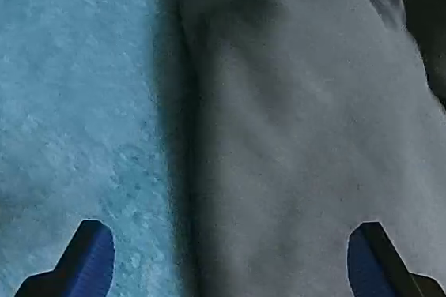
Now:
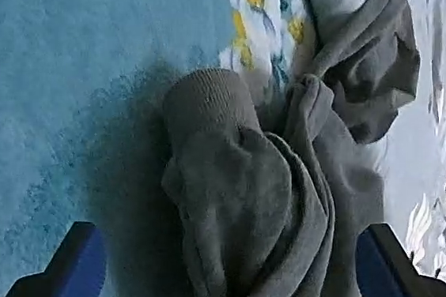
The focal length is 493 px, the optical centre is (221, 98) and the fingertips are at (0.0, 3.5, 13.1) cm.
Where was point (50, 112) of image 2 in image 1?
[106, 125]
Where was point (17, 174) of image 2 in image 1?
[67, 204]
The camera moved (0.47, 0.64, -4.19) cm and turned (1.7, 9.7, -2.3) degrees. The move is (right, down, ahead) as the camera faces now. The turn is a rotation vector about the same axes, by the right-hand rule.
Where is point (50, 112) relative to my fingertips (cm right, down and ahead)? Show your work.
In image 1: (106, 125)
Lens distortion: too large to triangulate
Depth ≈ 19.3 cm
Right of the camera ≈ -7.0 cm
Down from the camera ≈ 0.6 cm
Offset = (right, down, depth) - fingertips = (-7.0, 0.6, 19.3) - (0.0, 3.5, 13.1) = (-7.0, -2.9, 6.2) cm
Between the fingers? no
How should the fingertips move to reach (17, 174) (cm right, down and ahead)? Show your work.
In image 1: (67, 204)
Lens distortion: too large to triangulate
Depth ≈ 18.0 cm
Right of the camera ≈ -8.0 cm
Down from the camera ≈ 3.0 cm
Offset = (right, down, depth) - fingertips = (-8.0, 3.0, 18.0) - (0.0, 3.5, 13.1) = (-8.0, -0.5, 4.9) cm
Between the fingers? no
